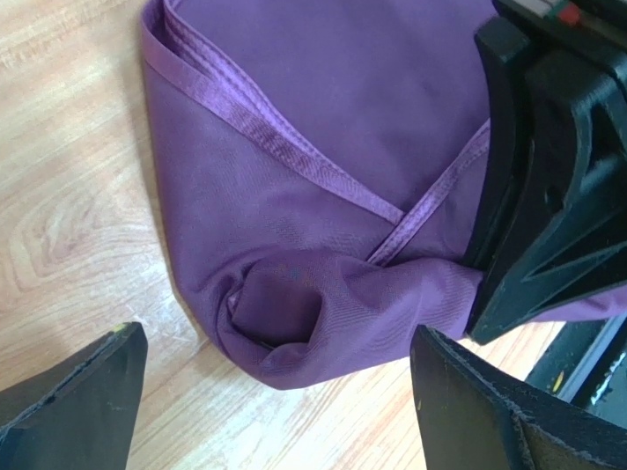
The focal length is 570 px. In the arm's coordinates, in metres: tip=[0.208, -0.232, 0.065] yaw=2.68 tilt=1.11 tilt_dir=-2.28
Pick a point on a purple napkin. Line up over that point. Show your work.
Purple napkin: at (313, 73)
Going straight down, the gripper lands at: (203, 349)
Offset right in the image ≈ 0.042 m
Offset up in the image ≈ 0.114 m
Image right, in the arm's axes = (cos(yaw), sin(yaw)) = (cos(2.68), sin(2.68)) = (-0.895, 0.445)
Image up, in the arm's axes = (-sin(yaw), cos(yaw)) = (-0.445, -0.895)
Move = offset right * image right + offset up * image up = 0.042 * (-0.895, 0.445) + 0.114 * (-0.445, -0.895) = (-0.088, -0.083) m
New position = tip + move = (0.208, -0.232) + (-0.088, -0.083) = (0.120, -0.315) m
Distance to move = sqrt((-0.088)^2 + (-0.083)^2) = 0.121 m
Already lined up (within 0.02 m)? 0.121 >= 0.02, so no
